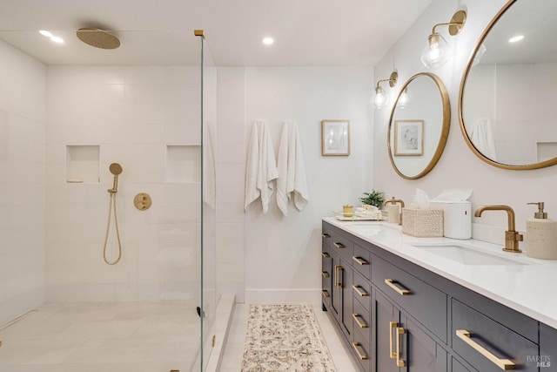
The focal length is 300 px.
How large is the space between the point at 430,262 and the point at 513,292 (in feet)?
1.04

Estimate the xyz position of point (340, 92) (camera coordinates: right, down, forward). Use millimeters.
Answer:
(654, -979, 3135)

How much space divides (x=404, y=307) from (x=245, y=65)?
8.79 feet

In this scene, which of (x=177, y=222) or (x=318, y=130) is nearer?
(x=177, y=222)

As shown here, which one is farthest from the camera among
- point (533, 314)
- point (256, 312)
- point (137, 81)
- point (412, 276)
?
point (256, 312)

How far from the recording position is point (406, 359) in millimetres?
1216

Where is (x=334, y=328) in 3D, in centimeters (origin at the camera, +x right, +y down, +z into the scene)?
(47, 119, 251)

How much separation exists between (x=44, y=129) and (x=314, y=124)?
2.25 m

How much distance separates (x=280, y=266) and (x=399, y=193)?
1380mm

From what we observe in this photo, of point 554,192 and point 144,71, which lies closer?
point 554,192

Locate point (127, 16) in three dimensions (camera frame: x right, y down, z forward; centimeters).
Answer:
(-108, -121, 213)

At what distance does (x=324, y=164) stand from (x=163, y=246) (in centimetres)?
185

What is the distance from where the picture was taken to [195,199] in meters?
1.78

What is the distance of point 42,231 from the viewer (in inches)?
72.4

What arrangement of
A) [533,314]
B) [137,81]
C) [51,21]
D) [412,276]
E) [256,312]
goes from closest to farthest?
[533,314] < [412,276] < [137,81] < [51,21] < [256,312]

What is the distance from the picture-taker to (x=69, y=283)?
6.00 ft

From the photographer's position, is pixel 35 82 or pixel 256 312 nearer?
pixel 35 82

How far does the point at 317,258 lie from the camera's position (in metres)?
3.13

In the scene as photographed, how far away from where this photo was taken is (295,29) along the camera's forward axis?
236cm

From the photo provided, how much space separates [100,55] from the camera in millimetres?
1797

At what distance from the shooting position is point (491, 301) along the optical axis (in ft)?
2.47

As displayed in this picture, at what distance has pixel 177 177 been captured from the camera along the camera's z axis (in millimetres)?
1791

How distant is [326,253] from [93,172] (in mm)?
1995
